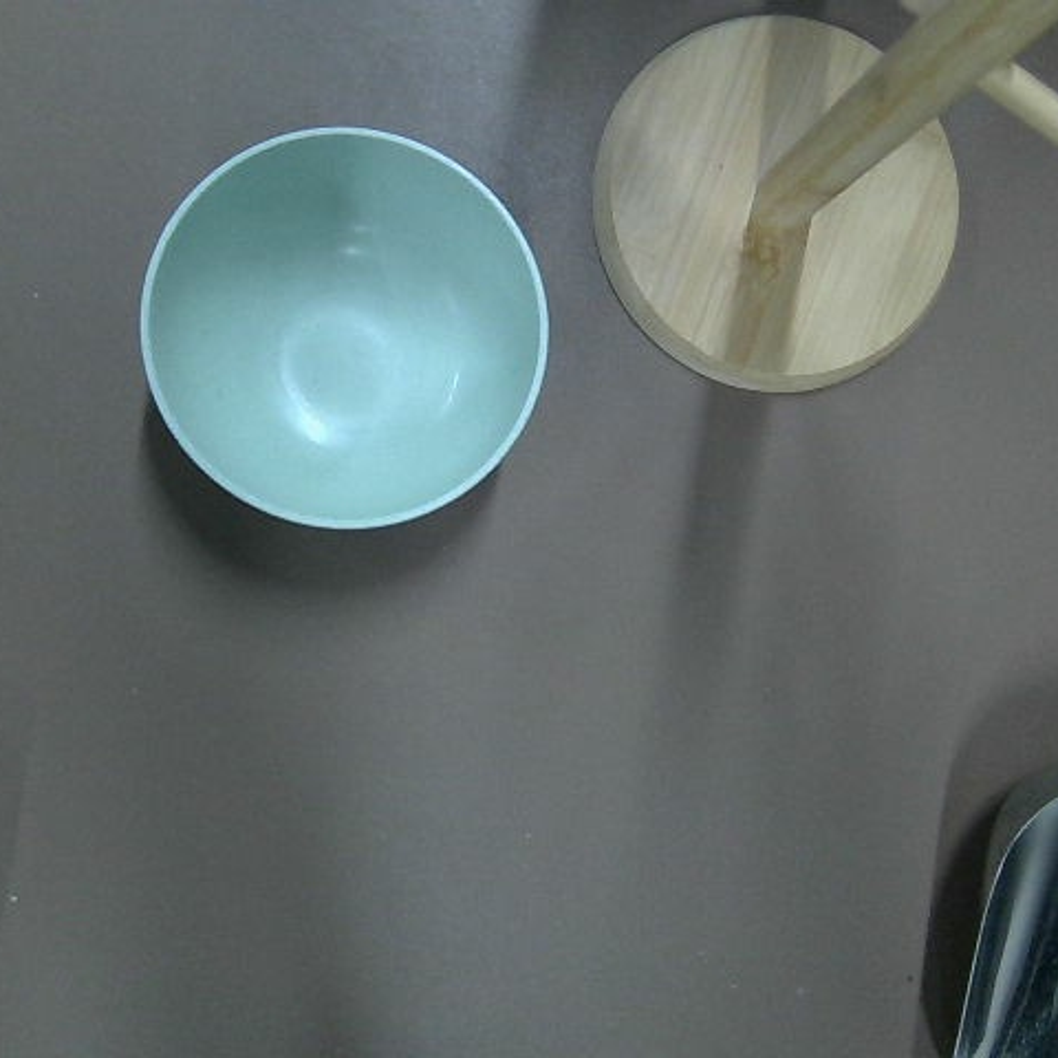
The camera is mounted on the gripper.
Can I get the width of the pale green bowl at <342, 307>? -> Roughly 13.3 cm
